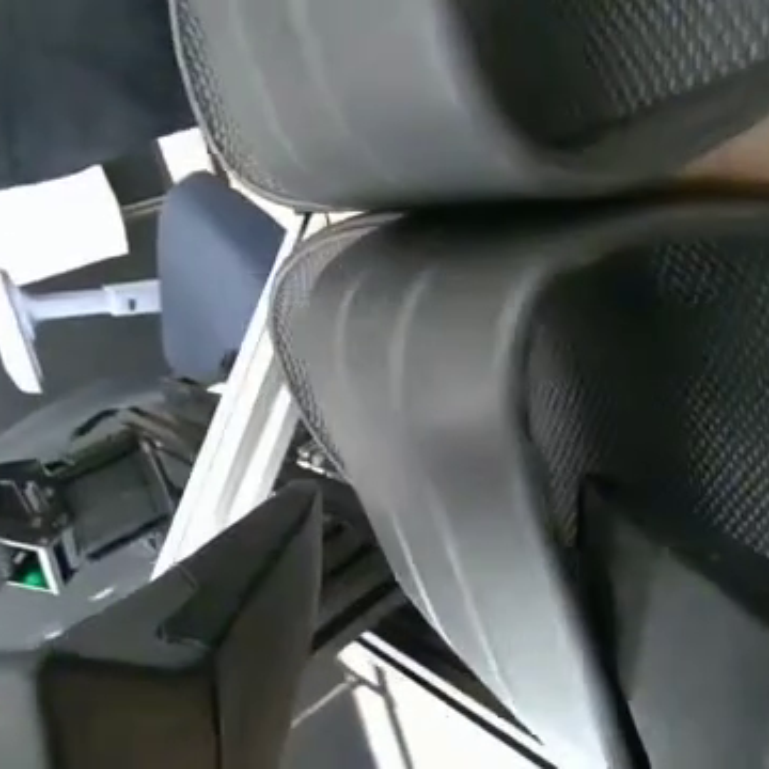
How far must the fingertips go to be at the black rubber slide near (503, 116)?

about 5.8 centimetres

